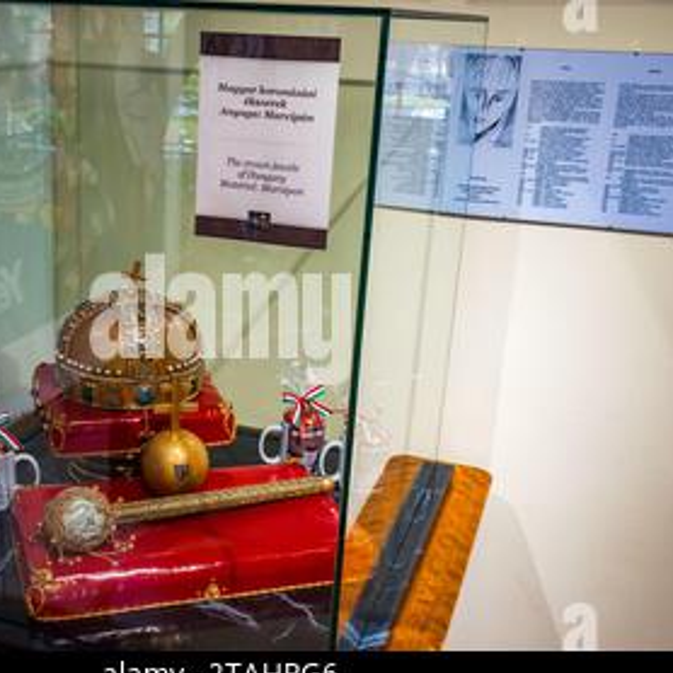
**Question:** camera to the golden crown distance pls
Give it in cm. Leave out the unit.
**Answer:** 219

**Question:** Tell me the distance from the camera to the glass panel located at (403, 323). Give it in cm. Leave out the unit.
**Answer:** 211

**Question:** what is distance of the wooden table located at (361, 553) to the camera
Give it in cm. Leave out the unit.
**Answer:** 200

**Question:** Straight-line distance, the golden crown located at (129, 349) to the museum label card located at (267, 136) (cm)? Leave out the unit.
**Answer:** 45

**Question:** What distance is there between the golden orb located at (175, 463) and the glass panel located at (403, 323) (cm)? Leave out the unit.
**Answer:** 39

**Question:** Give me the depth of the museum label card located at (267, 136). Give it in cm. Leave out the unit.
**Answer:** 191

